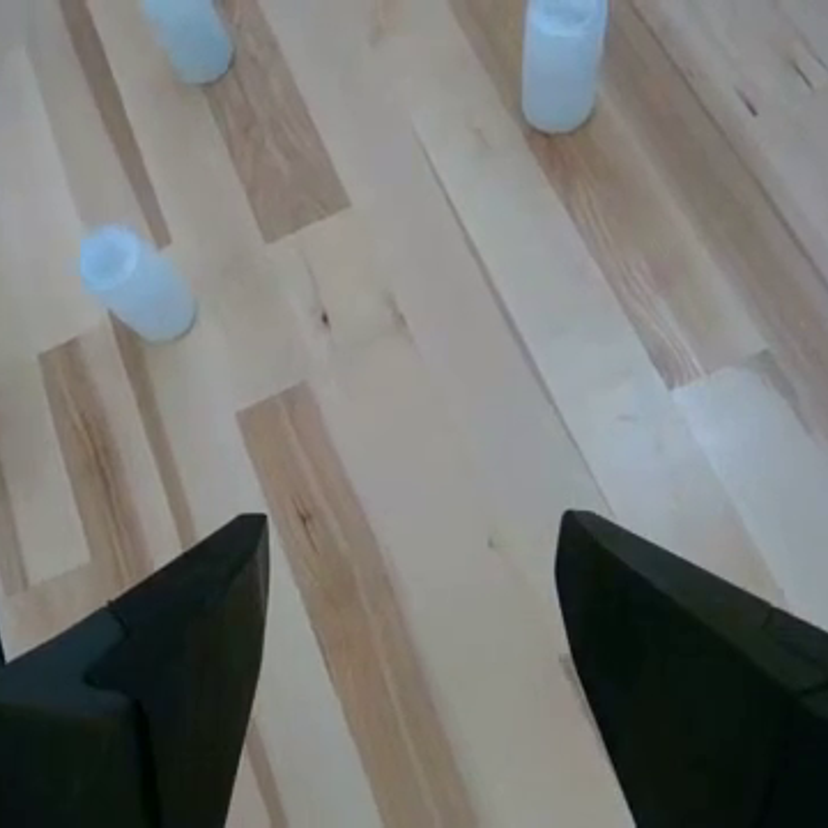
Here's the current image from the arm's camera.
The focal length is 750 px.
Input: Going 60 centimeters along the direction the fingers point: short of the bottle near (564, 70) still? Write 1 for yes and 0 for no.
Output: 0
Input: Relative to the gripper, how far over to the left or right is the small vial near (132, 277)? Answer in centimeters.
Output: That's 10.0 centimeters left.
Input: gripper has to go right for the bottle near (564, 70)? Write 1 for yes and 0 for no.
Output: 1
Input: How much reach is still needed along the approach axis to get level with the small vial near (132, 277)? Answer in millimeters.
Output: Something like 218 millimeters.
